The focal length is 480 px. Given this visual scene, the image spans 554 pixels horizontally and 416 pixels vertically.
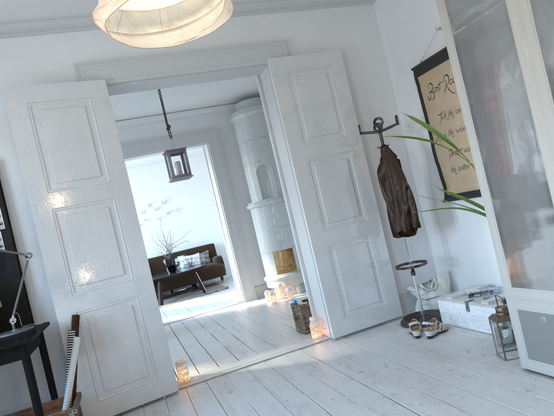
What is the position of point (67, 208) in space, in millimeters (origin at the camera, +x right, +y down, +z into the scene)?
(-1438, -55, 3291)

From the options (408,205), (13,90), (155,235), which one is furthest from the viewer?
(155,235)

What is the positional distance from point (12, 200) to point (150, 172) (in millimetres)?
7258

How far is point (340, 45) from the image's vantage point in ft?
13.7

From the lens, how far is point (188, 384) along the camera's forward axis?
3.63 meters

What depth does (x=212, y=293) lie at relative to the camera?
859 cm

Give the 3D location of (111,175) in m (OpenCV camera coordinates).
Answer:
(-1.19, -0.29, 3.44)

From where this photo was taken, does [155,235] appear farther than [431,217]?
Yes

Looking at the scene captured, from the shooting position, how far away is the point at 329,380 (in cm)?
305

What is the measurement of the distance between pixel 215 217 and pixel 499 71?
23.7ft

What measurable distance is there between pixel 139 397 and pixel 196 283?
7273mm

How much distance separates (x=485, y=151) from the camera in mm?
4958

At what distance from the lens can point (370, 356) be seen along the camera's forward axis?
3.33m

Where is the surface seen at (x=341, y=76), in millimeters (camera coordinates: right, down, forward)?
(549, -1193, 4071)

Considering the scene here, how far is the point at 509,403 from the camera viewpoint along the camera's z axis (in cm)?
223

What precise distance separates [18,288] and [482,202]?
11.0 ft

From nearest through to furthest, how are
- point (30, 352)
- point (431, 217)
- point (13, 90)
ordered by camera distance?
1. point (30, 352)
2. point (13, 90)
3. point (431, 217)

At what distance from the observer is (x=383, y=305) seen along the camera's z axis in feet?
13.3

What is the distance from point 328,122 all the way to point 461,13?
2310mm

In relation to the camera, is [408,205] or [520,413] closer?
[520,413]

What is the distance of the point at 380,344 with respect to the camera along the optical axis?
11.6 ft

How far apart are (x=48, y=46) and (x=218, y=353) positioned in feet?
9.36
